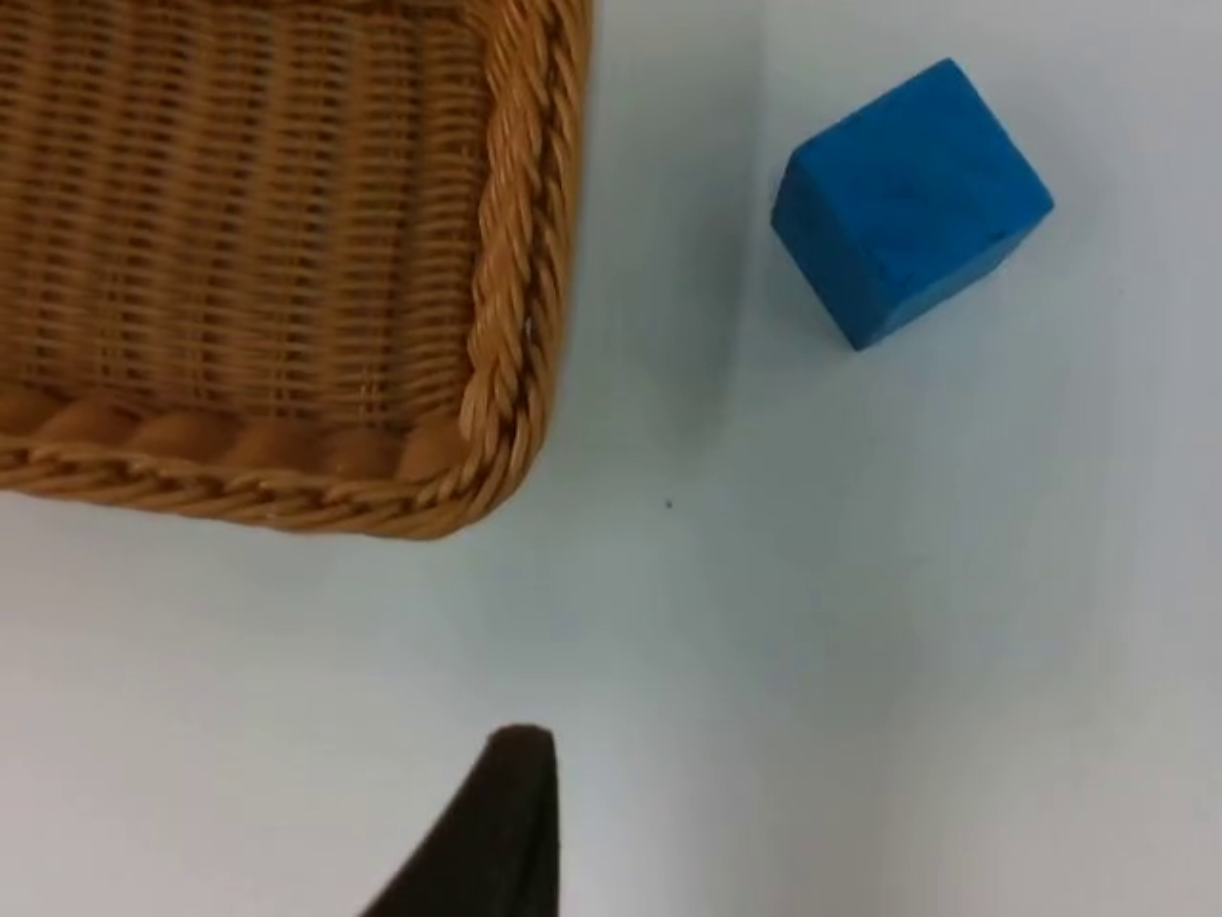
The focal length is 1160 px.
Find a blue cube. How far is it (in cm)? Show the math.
Location: (911, 201)
Edges: (800, 271), (1007, 133)
Size in the image = sqrt((1007 - 800)^2 + (271 - 133)^2) = 249 px
Physical size ≈ 6.7 cm
Depth = focal length * physical size / size in the image = 1160 * 6.7 / 249 = 31.2 cm
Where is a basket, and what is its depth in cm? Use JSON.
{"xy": [514, 344], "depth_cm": 28.3}
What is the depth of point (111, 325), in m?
0.34
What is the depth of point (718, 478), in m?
0.34
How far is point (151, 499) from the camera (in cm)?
28.3
